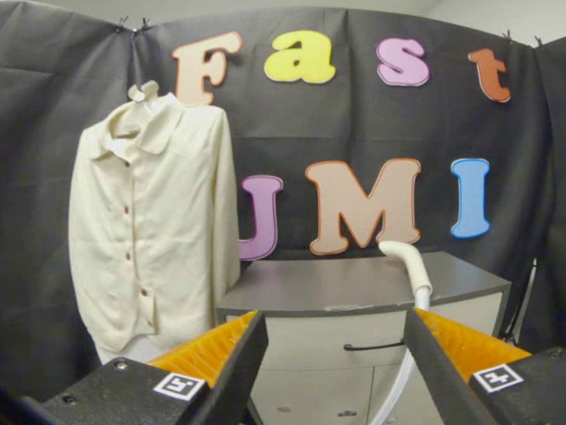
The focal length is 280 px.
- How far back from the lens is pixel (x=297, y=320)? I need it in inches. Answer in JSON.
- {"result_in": 17.2}
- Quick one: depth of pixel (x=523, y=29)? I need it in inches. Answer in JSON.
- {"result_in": 30.6}
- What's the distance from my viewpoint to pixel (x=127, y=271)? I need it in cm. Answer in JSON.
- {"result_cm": 50.1}
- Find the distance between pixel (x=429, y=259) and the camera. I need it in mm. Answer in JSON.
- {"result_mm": 652}
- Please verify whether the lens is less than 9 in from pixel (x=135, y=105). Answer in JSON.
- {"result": false}
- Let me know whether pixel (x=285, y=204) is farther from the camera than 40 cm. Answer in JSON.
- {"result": true}
